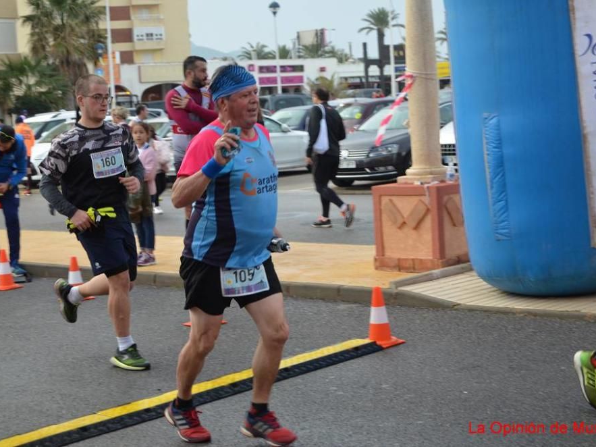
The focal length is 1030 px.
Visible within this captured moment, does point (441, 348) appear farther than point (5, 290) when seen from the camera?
No

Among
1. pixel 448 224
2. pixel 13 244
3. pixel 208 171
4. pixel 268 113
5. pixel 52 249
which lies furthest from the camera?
pixel 268 113

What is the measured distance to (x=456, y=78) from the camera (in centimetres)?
793

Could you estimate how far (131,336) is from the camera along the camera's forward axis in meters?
7.16

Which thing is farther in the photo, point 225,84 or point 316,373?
point 316,373

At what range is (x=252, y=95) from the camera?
485 cm

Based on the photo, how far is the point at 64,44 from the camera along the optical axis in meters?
55.6

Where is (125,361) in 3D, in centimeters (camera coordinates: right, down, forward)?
(-113, 90, 672)

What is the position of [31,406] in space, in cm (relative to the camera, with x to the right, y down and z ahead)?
(-154, 105, 591)

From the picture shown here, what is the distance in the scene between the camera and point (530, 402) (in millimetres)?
5441

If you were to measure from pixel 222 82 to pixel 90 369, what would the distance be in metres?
2.75

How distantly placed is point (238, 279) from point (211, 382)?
145 centimetres

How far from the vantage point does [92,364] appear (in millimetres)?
6945

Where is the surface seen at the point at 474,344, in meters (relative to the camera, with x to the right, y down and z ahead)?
(1.18, 0.80, 6.87)

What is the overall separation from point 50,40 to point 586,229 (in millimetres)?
51895

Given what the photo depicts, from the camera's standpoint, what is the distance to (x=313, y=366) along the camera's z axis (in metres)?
6.47

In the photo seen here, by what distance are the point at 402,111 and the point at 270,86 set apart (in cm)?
5270

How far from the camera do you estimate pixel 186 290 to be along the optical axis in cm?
505

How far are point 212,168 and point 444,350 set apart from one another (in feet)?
8.93

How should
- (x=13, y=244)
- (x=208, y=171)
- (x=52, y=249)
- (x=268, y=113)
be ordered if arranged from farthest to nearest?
(x=268, y=113) > (x=52, y=249) > (x=13, y=244) > (x=208, y=171)

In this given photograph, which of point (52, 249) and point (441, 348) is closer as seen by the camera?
point (441, 348)

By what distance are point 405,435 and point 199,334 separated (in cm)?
112

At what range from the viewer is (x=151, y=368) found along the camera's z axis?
22.2 ft
